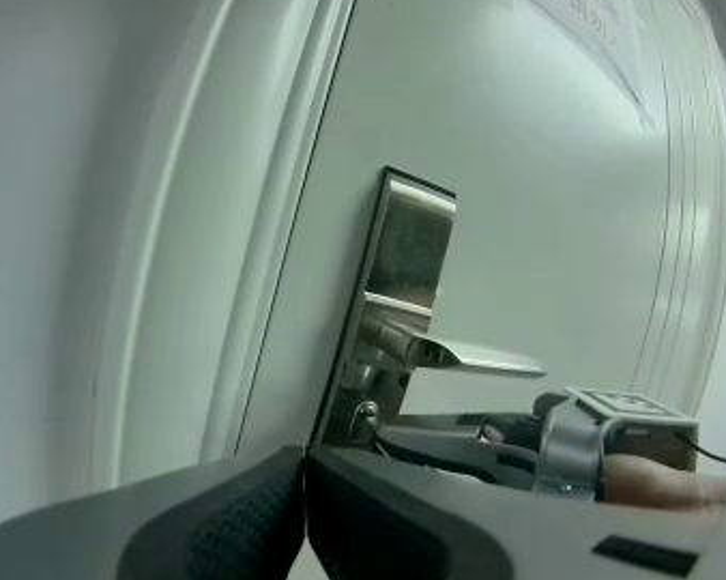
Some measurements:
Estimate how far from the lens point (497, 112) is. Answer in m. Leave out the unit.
0.289
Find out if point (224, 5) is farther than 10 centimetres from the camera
Yes
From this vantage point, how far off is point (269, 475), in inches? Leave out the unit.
3.1
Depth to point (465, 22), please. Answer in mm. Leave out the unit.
267
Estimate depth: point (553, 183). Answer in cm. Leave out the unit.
32.7
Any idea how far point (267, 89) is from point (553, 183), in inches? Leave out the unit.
11.8
